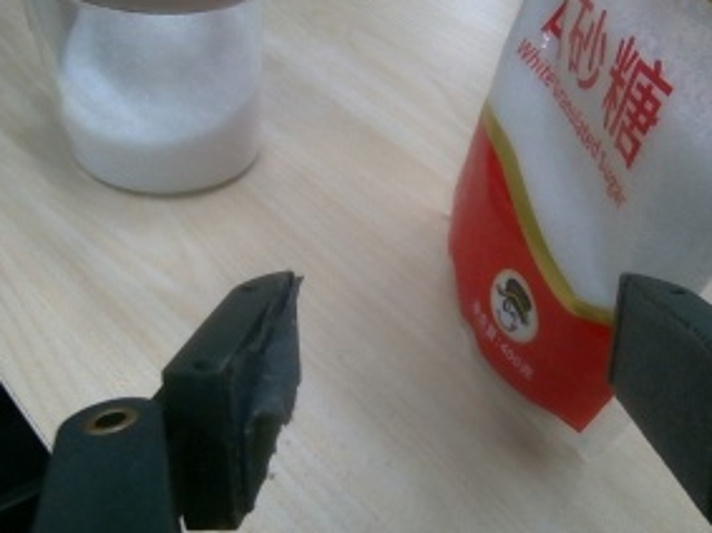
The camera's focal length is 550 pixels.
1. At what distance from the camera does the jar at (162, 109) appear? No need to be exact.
20 centimetres
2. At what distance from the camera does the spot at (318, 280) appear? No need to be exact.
21 centimetres
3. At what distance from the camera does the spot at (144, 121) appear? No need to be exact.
20 centimetres
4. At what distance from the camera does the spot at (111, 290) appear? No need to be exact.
20 centimetres
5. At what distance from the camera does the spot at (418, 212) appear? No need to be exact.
24 centimetres
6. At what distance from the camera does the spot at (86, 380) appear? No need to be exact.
17 centimetres
